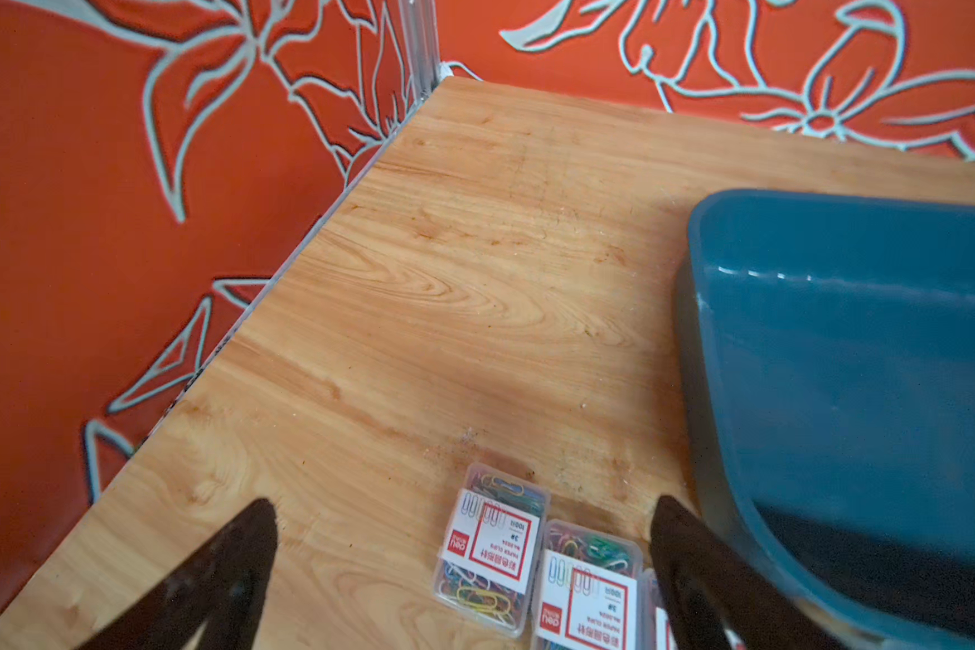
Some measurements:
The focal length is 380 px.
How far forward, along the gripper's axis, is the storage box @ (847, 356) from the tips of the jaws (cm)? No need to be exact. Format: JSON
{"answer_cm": 16}
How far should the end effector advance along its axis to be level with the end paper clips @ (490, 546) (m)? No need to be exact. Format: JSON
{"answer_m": 0.06}
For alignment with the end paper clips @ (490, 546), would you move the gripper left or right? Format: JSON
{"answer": "right"}
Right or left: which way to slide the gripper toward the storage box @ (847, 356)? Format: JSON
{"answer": "right"}
